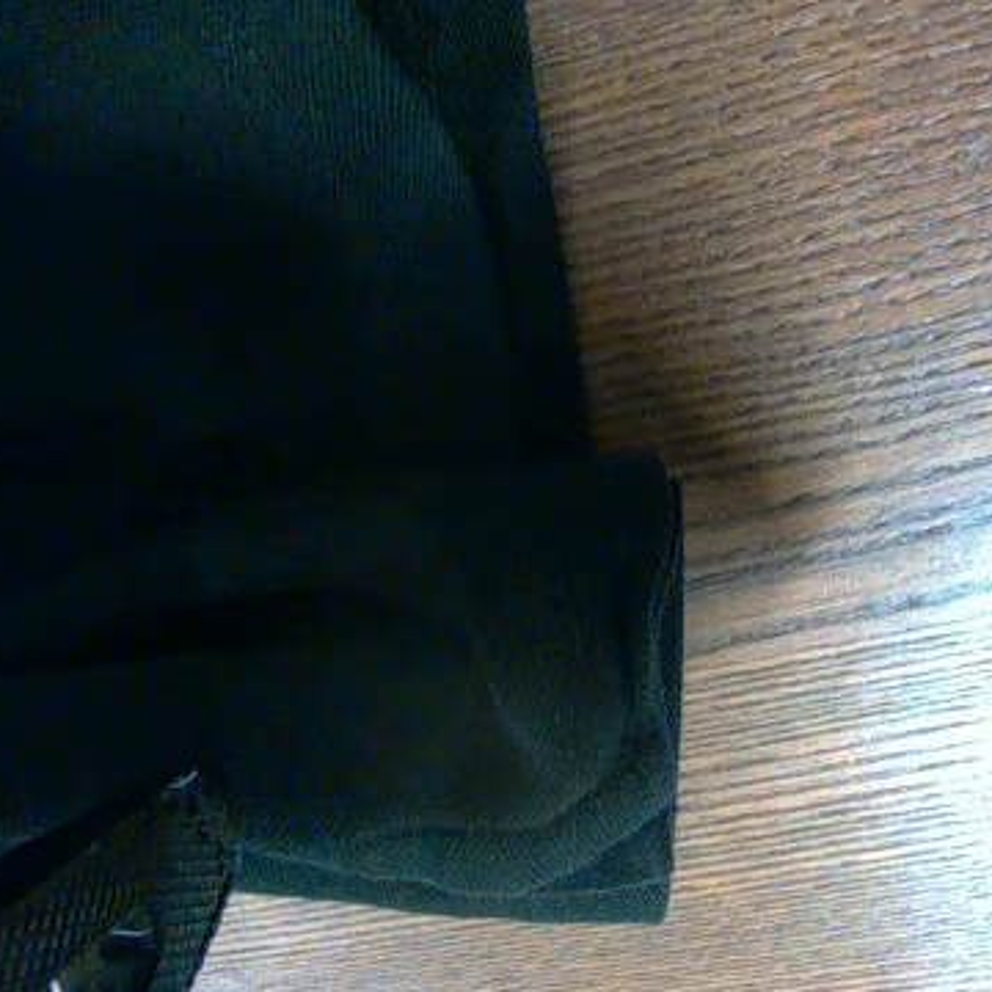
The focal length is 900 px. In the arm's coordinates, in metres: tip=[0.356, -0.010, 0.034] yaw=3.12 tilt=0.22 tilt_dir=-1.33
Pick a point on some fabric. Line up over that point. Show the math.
Fabric: pixel (197, 513)
Going straight down, the gripper lands at: (646, 700)
Error right in the image ≈ -0.068 m
Error up in the image ≈ 0.022 m
Image right, in the arm's axes = (cos(yaw), sin(yaw)) = (cos(3.12), sin(3.12)) = (-1.000, 0.022)
Image up, in the arm's axes = (-sin(yaw), cos(yaw)) = (-0.022, -1.000)
Move = error right × image right + error up × image up = -0.068 × (-1.000, 0.022) + 0.022 × (-0.022, -1.000) = (0.068, -0.023) m
Target = tip + move = (0.356, -0.010) + (0.068, -0.023) = (0.424, -0.033) m
Distance to move = √(0.068² + (-0.023)²) = 0.072 m
Lined up already (within 0.02 m)? 0.072 ≥ 0.02, so no
